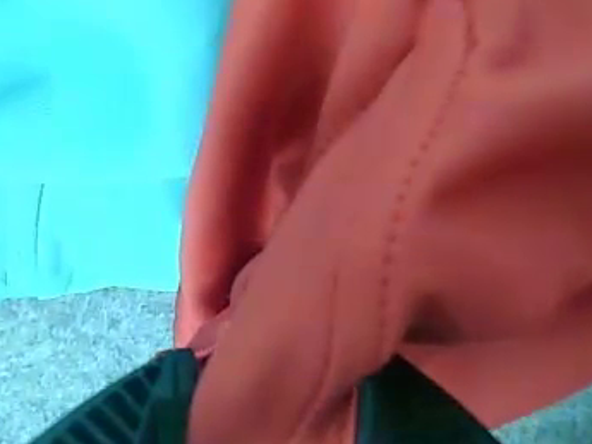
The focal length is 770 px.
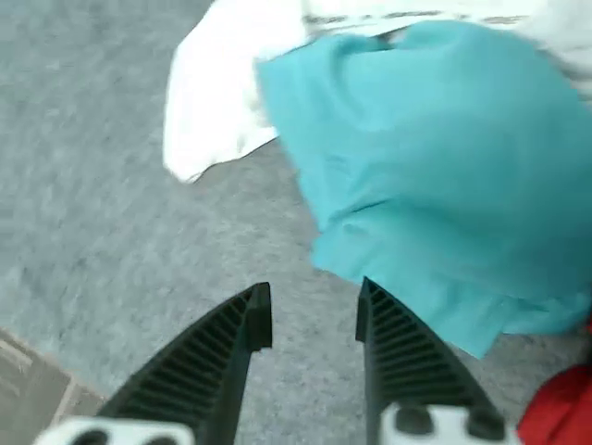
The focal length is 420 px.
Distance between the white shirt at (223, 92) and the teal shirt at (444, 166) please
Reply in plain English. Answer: The Euclidean distance from the white shirt at (223, 92) to the teal shirt at (444, 166) measures 13.3 cm.
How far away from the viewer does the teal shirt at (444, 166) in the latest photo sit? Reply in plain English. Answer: Along the camera's viewing axis, the teal shirt at (444, 166) in the latest photo is 19.3 cm out.
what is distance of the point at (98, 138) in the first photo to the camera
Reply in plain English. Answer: The point at (98, 138) in the first photo is at a depth of 17.0 cm.
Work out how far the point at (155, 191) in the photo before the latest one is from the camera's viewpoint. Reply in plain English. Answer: The distance between the camera and the point at (155, 191) in the photo before the latest one comes out to 19.0 cm.
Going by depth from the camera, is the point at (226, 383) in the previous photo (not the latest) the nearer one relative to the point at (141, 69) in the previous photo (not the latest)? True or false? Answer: True.
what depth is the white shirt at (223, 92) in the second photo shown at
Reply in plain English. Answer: Seen from the camera, the white shirt at (223, 92) in the second photo shown lies at a depth of 24.6 cm.
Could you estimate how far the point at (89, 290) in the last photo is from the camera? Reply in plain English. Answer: The point at (89, 290) in the last photo lies at roughly 30.2 cm from the camera.
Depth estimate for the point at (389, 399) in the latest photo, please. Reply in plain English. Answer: The point at (389, 399) in the latest photo lies at roughly 8.3 cm from the camera.
